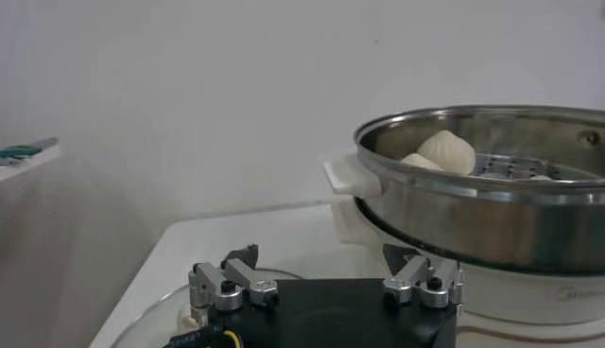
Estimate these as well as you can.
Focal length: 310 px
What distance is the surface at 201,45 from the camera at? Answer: Its depth is about 565 mm.
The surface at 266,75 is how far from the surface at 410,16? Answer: Straight line: 288 mm.
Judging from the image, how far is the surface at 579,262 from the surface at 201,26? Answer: About 604 mm.
